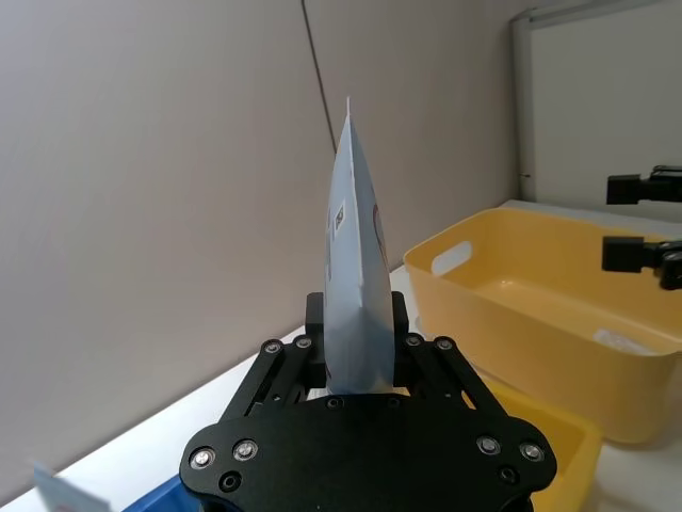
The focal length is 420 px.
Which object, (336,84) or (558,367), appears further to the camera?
(336,84)

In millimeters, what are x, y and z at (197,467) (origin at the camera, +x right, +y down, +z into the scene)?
(-35, 52, 104)

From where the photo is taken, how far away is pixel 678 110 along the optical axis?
0.65 meters

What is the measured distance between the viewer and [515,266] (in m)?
0.61

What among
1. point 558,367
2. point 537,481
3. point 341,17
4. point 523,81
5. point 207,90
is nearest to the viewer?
point 537,481

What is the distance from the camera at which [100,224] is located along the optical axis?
16.80 inches

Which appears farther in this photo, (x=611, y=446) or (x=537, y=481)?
(x=611, y=446)

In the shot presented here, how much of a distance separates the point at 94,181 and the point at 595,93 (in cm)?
79.6

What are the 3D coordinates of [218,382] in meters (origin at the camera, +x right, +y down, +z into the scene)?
(-0.162, 0.168, 0.560)

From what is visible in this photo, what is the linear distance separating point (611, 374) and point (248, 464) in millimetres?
342

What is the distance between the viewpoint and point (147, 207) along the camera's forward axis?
1.494 ft

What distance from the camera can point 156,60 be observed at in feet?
1.40

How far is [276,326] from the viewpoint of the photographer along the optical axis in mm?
624

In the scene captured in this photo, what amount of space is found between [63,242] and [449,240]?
0.46 m

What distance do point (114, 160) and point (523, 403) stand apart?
448 millimetres

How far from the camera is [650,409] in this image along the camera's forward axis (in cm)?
34.9

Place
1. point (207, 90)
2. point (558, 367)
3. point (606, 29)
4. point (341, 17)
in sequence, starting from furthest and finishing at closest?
point (606, 29), point (341, 17), point (207, 90), point (558, 367)

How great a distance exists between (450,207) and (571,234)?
1.102 feet

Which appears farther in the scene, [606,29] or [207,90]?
[606,29]

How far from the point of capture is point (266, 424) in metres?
0.12

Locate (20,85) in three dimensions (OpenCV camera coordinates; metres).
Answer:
(-0.277, -0.148, 0.360)

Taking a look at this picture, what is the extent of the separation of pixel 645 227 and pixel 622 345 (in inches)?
13.43

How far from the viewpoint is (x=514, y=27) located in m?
0.80
